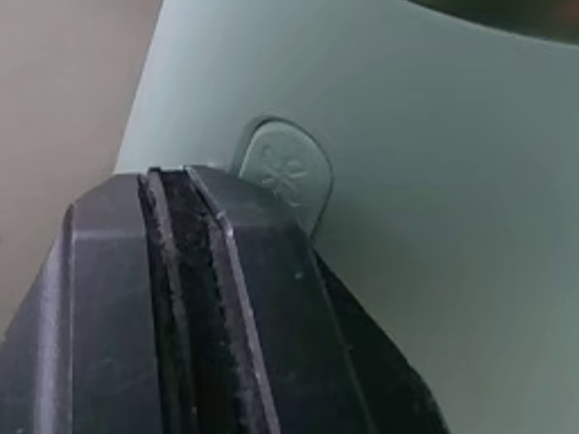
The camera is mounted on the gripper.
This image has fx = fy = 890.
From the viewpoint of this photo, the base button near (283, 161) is 9.5 cm away.
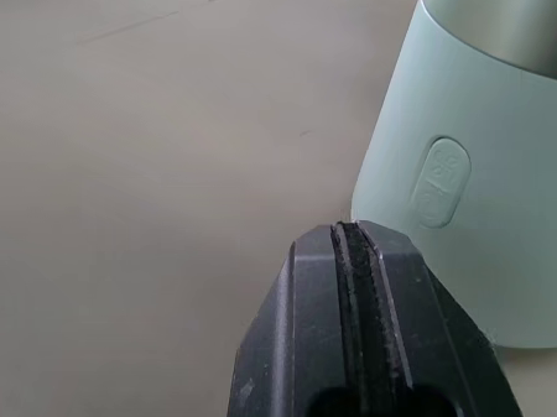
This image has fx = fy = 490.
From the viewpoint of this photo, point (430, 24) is 10.1 cm away.
